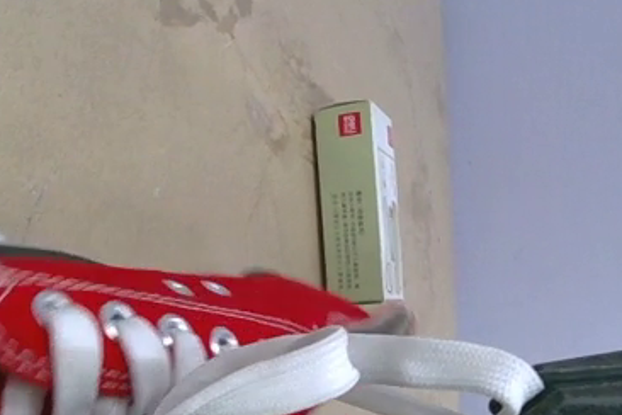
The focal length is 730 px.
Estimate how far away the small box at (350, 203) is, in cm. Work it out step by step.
True size ~ 4.5 cm
Opposite edges: (318, 206), (396, 200)
Apparent size = sqrt((396 - 318)**2 + (206 - 200)**2) = 78 px
Depth = focal length * true size / apparent size = 730 * 4.5 / 78 = 42.1 cm
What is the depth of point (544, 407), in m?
0.133
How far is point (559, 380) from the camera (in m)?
0.137
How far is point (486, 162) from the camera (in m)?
0.807
